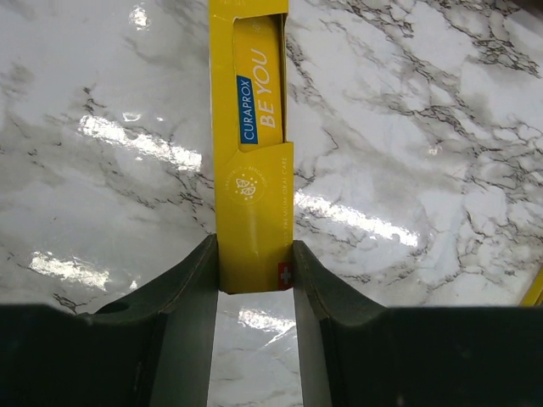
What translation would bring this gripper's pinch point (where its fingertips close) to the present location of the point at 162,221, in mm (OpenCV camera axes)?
(-61, -10, 52)

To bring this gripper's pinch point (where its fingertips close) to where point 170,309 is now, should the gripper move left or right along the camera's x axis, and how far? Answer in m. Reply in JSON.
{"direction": "left", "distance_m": 0.017}

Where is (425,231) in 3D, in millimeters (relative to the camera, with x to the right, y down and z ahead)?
(112, 18, 245)

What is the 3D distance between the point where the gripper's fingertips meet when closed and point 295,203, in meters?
0.08

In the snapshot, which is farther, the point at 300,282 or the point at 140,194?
the point at 140,194

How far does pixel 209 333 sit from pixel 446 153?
22.5 centimetres

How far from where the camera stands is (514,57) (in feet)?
0.87

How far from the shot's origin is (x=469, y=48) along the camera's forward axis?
25.4 cm

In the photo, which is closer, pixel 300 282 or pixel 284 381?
pixel 300 282

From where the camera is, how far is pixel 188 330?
0.08m

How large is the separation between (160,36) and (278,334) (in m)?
0.20

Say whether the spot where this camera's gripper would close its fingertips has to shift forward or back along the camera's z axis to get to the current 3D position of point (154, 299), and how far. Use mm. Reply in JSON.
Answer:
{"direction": "back", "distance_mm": 66}

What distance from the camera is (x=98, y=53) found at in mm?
192

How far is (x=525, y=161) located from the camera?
26.8 cm

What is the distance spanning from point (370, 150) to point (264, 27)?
0.12m

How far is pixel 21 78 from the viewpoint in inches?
7.17

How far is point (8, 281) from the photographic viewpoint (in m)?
0.18

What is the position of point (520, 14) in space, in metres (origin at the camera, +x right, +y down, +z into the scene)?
(0.199, -0.155, 0.266)

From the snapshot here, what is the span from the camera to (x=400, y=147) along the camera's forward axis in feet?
0.79

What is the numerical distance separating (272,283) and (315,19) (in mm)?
182

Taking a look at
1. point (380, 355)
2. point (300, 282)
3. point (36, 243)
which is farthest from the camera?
point (36, 243)

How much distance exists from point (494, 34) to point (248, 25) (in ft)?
0.73

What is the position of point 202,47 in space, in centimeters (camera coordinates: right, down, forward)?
(-4.4, -10.0, 20.6)

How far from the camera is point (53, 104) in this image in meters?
0.19

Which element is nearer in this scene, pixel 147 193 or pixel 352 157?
pixel 147 193

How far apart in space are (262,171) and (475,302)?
0.717ft

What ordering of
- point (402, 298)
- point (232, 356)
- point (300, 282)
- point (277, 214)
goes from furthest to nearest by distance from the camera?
point (402, 298) → point (232, 356) → point (277, 214) → point (300, 282)
